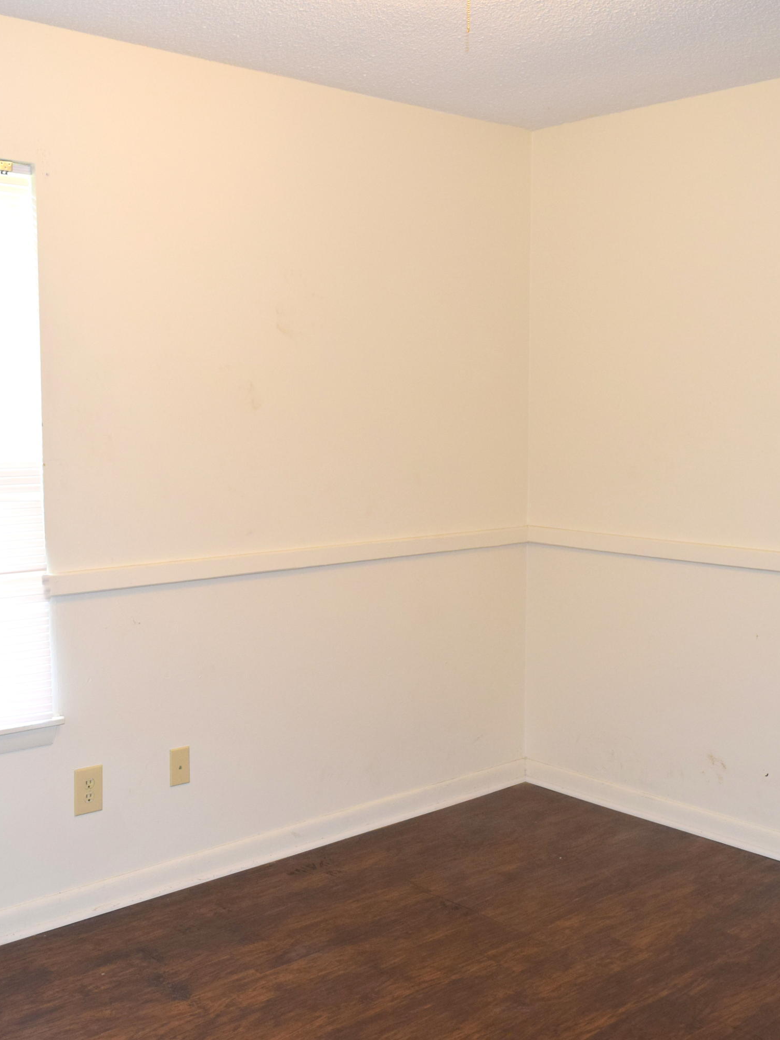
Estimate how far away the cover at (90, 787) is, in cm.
332.5
